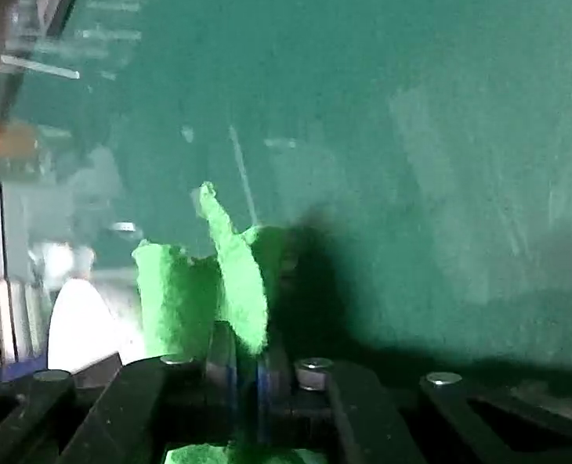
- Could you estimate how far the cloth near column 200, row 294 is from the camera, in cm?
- Maybe 15.0 centimeters.
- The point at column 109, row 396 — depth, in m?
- That's 0.082 meters.
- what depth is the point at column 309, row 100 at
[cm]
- It's 19.1 centimeters away.
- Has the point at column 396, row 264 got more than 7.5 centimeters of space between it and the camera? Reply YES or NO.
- YES
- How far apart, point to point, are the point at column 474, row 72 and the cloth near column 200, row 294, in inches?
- About 3.6 inches.
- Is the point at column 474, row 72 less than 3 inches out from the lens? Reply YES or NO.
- NO
